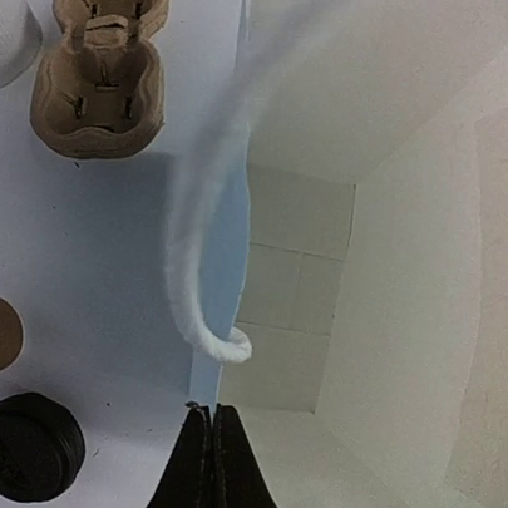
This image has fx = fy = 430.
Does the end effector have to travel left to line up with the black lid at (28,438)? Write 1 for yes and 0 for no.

1

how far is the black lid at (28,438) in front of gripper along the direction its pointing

0.109 m.

